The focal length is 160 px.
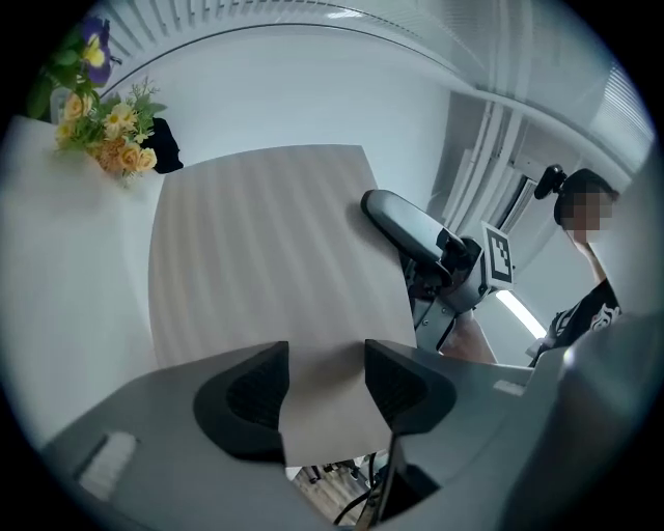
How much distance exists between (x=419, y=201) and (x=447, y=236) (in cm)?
169.2

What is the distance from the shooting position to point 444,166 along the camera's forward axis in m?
1.331

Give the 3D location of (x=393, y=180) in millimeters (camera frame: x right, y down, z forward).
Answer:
(448, -607, 1033)

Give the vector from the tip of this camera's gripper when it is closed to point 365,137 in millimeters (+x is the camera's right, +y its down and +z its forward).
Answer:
(166, -723, 580)

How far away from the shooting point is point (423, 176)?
1.219 m

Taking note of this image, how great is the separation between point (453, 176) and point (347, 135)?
1.872m

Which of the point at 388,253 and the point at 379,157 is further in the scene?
the point at 379,157

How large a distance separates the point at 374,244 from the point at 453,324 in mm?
112

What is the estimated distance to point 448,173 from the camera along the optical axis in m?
1.476

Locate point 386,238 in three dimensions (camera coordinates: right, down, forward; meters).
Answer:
(0.044, -0.021, 0.124)

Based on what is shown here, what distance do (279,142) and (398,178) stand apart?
90.6cm

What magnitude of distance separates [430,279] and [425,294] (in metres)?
0.016

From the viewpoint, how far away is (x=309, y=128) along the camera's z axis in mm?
528

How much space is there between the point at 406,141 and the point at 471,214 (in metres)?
1.155

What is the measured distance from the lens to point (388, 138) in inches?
29.95

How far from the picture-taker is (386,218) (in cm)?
11.4

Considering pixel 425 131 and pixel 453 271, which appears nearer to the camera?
pixel 453 271

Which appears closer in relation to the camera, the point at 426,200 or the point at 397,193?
the point at 397,193

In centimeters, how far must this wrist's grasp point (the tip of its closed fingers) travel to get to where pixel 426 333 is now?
8.0

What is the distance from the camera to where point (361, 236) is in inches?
4.74

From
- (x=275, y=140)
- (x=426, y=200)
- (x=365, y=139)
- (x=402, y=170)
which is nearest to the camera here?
(x=275, y=140)

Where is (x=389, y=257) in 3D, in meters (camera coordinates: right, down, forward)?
(0.045, -0.004, 0.121)

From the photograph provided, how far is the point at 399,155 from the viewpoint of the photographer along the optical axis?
2.949ft

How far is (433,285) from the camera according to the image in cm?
14.4

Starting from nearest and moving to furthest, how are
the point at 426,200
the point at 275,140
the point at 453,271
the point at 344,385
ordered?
the point at 344,385 < the point at 453,271 < the point at 275,140 < the point at 426,200

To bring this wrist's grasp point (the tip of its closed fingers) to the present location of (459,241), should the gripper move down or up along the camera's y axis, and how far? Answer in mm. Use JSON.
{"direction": "up", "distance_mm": 73}

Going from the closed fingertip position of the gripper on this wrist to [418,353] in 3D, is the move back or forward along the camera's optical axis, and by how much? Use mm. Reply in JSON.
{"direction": "back", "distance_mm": 39}
